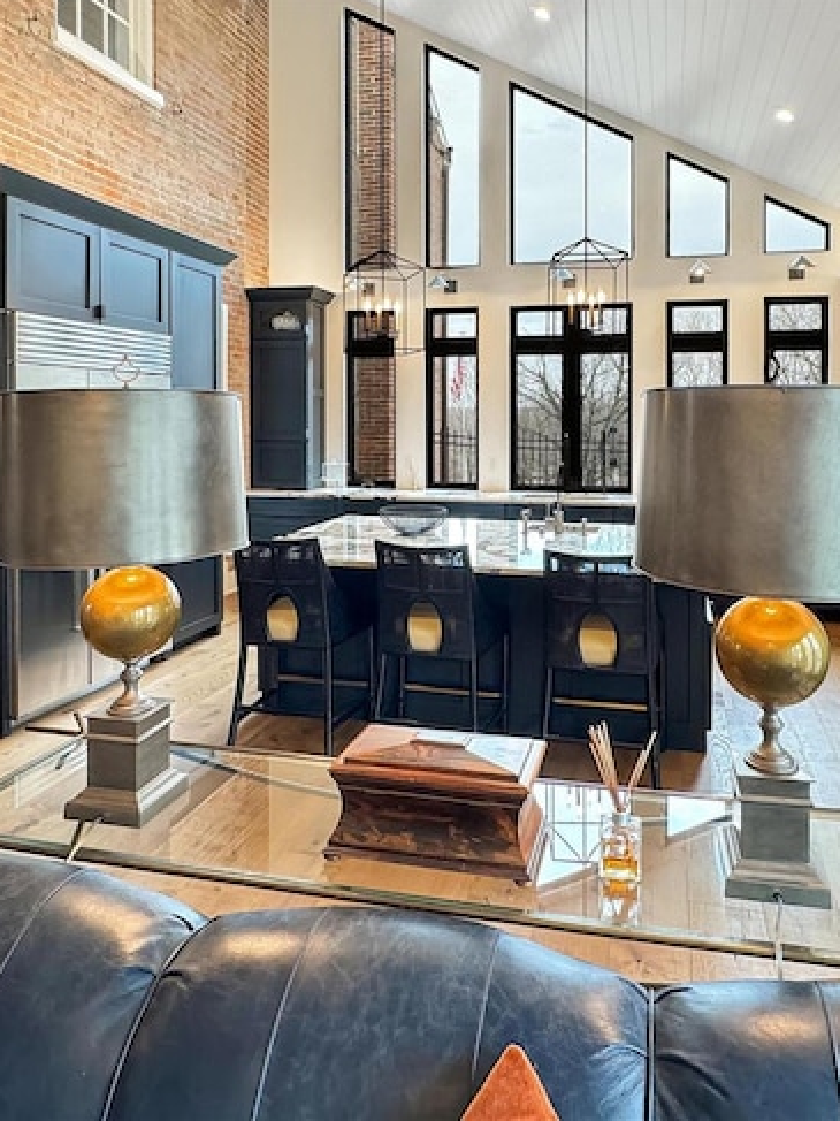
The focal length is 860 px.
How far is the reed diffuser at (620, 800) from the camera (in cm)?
155.5
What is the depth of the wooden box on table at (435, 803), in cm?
153.2
